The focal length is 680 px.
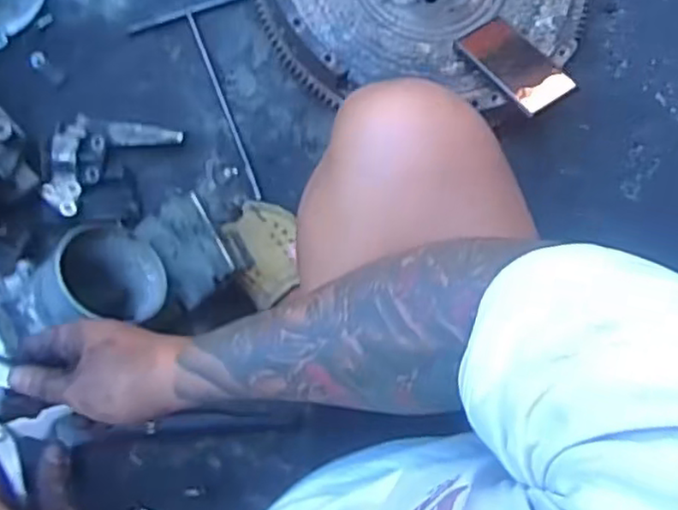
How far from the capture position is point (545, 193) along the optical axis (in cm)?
96.4

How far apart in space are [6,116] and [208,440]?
1.510 ft

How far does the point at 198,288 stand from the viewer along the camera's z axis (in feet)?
2.520

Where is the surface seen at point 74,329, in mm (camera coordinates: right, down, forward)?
(-178, 51, 464)

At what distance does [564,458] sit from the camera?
0.244m

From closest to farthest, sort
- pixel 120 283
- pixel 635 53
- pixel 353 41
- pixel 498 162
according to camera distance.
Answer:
pixel 498 162 → pixel 120 283 → pixel 353 41 → pixel 635 53

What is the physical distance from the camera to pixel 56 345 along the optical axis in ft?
1.531

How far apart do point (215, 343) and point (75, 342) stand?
97 millimetres

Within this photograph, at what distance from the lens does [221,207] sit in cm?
75.7

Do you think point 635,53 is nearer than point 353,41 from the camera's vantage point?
No

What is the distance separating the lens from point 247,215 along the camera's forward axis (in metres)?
0.852

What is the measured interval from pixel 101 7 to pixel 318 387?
0.729 metres

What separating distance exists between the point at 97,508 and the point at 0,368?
1.323 feet

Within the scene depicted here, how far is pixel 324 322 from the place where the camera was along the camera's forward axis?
424mm

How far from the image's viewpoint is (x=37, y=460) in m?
0.465

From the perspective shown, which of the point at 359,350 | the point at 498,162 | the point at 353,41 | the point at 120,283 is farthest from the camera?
the point at 353,41

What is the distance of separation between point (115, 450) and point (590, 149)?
75.9 centimetres

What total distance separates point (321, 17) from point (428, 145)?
505 mm

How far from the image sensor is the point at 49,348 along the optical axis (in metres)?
0.469

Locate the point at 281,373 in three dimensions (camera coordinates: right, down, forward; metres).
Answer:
(-0.037, 0.076, 0.434)

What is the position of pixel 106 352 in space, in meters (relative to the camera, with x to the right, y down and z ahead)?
(-0.152, 0.064, 0.449)

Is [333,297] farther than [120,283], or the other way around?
[120,283]
